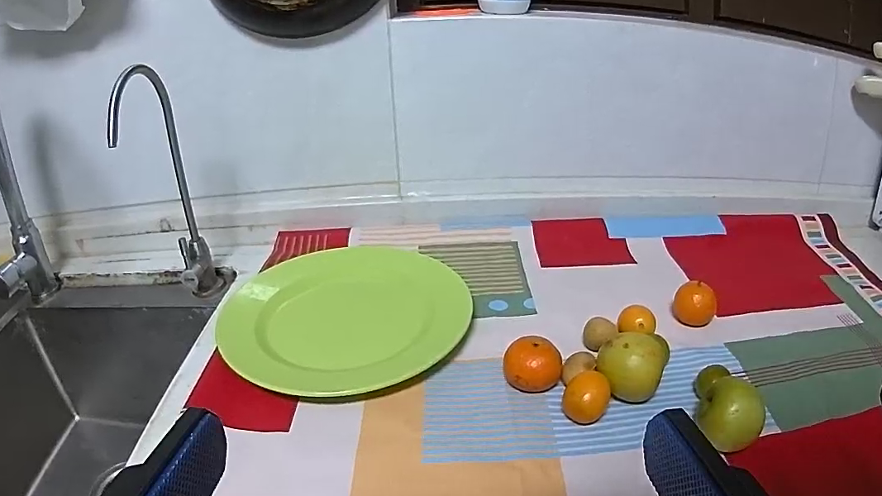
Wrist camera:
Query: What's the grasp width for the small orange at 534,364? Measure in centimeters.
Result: 4.1 centimetres
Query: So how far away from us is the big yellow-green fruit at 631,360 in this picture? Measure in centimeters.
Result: The camera is 31.8 centimetres from the big yellow-green fruit at 631,360.
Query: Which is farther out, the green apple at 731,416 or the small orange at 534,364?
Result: The small orange is the farther one.
